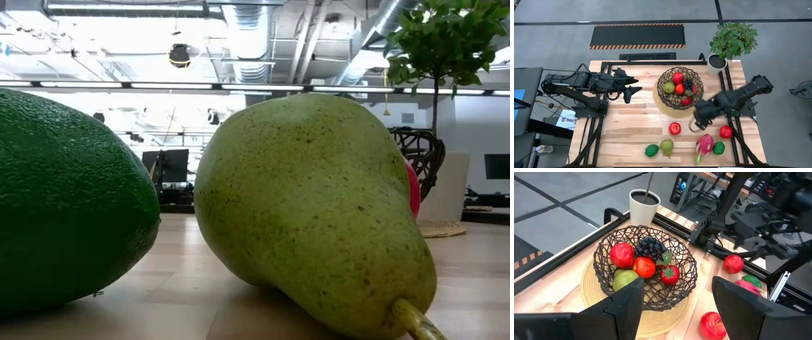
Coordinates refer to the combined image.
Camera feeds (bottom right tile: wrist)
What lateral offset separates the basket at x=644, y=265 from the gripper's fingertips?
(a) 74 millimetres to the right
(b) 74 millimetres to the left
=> b
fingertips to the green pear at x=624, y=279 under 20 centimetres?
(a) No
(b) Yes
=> a
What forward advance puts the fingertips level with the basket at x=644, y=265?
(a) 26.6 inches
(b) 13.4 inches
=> b
